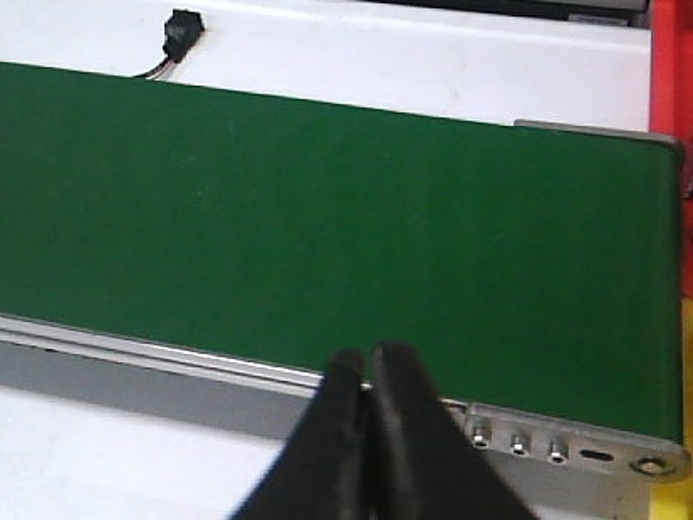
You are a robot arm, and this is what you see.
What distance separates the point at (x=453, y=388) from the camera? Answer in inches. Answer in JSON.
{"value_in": 12.6}
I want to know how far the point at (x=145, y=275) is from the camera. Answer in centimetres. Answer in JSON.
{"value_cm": 36.1}
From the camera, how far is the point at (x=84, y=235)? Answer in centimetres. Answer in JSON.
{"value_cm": 37.7}
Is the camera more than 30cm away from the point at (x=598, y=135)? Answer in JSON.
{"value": true}
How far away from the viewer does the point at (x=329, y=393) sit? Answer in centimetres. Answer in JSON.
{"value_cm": 10.0}
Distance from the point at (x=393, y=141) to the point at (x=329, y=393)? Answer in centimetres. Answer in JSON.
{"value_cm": 30.6}
